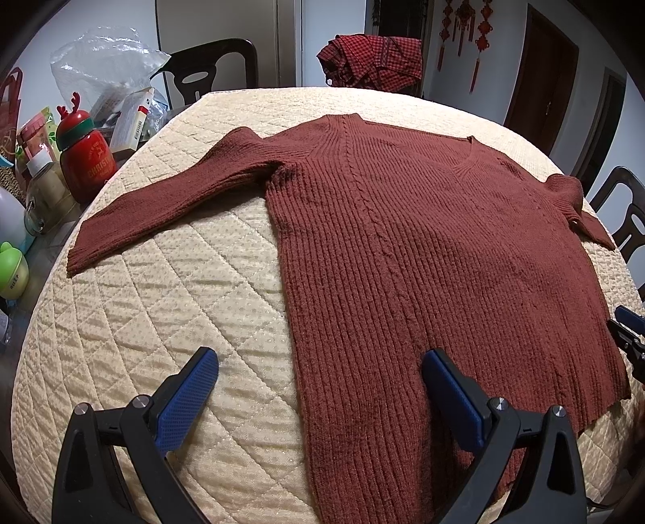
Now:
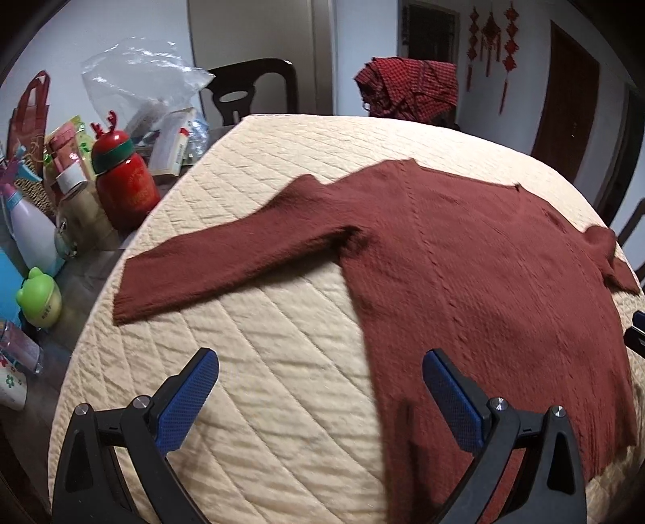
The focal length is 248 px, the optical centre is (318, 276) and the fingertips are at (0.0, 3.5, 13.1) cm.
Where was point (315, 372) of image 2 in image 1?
[227, 289]
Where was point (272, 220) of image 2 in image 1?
[207, 167]
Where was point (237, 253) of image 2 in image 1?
[173, 198]
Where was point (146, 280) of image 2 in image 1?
[96, 233]
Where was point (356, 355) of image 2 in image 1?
[270, 272]
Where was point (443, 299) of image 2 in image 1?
[366, 218]
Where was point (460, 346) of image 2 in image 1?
[385, 260]
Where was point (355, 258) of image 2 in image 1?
[278, 190]
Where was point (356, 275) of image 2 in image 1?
[277, 203]
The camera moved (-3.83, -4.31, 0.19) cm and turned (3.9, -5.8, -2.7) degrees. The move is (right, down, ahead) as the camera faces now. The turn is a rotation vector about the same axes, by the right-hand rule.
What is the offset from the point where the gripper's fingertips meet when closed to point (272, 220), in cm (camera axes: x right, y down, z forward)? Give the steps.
Match in image 1: (207, 167)
Lens distortion: too large to triangulate
Estimated depth ~ 22.0 cm
Right of the camera ~ -4.2 cm
Down from the camera ~ -5.1 cm
Offset = (right, down, depth) - fingertips = (-4.2, -5.1, 22.0) - (0.0, 3.5, 13.1) = (-4.2, -8.6, 8.9) cm
Is that point where the fingertips would close? no
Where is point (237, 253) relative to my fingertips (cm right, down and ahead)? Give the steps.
Match in image 1: (173, 198)
Lens distortion: too large to triangulate
Estimated depth ~ 20.2 cm
Right of the camera ~ -6.9 cm
Down from the camera ~ -1.9 cm
Offset = (right, down, depth) - fingertips = (-6.9, -1.9, 20.2) - (0.0, 3.5, 13.1) = (-6.9, -5.4, 7.1) cm
Is that point where the fingertips would close? no
